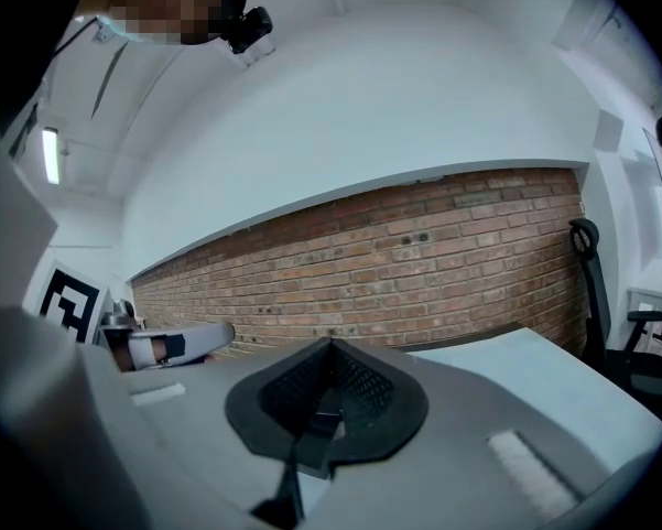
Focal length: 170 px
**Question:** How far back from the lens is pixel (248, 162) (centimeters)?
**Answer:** It's about 66.2 cm away.

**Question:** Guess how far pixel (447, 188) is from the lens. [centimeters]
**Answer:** Roughly 53.7 cm.

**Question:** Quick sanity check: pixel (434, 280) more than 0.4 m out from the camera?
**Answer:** Yes

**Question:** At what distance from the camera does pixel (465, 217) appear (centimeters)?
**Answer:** Roughly 52.5 cm.

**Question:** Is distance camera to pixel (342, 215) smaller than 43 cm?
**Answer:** No

